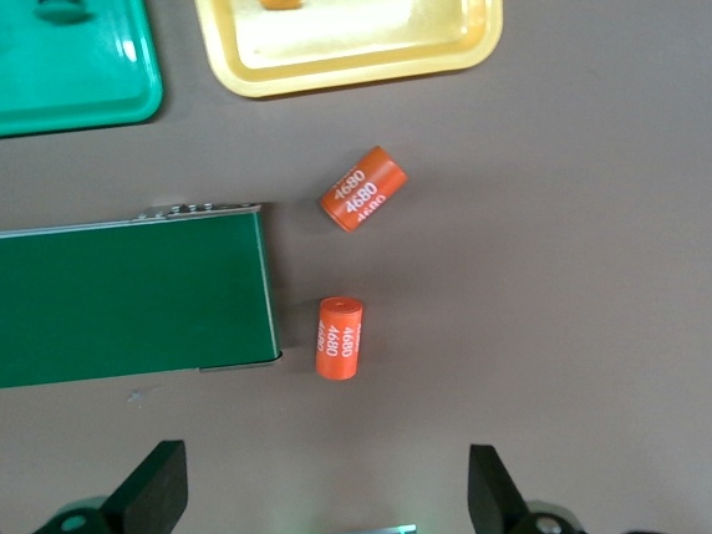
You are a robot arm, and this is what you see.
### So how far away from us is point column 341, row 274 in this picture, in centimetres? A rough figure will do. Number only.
53

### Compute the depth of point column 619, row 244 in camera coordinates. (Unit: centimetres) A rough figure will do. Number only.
54

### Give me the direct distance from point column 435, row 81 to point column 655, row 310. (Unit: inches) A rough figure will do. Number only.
15

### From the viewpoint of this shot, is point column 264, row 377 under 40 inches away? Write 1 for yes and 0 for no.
1

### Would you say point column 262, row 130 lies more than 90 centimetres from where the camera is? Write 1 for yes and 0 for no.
0

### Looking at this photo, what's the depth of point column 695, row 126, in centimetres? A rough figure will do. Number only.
50

